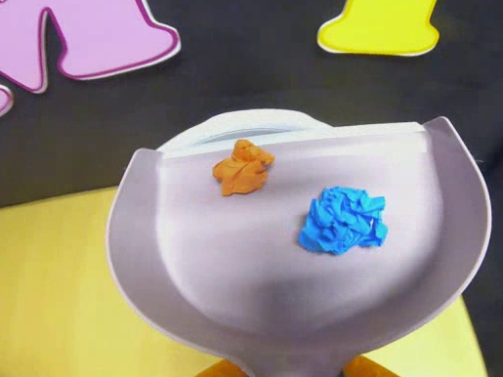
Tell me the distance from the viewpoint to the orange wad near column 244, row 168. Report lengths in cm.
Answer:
19.3cm
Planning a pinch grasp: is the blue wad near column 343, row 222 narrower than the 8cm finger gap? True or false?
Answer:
true
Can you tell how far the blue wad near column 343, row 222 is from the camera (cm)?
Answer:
16.9cm
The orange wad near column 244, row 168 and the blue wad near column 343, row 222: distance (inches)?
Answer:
2.9in
